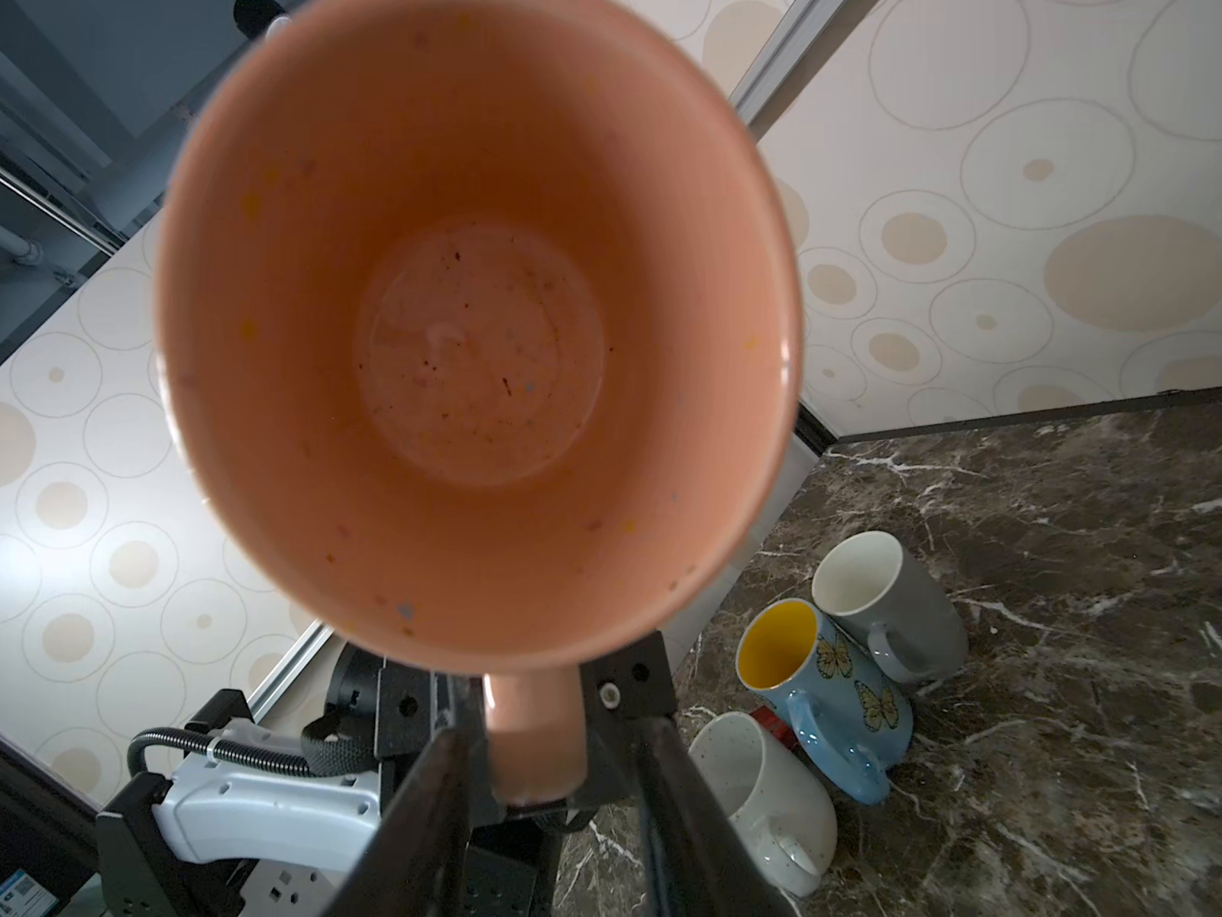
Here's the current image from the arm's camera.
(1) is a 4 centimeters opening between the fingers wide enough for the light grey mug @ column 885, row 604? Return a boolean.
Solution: False
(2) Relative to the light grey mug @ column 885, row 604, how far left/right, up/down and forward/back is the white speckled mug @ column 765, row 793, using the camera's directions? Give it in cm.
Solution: Left by 9.5 centimeters, then down by 12.7 centimeters, then back by 1.0 centimeters.
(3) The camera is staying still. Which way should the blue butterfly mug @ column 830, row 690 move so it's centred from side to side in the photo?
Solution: Left.
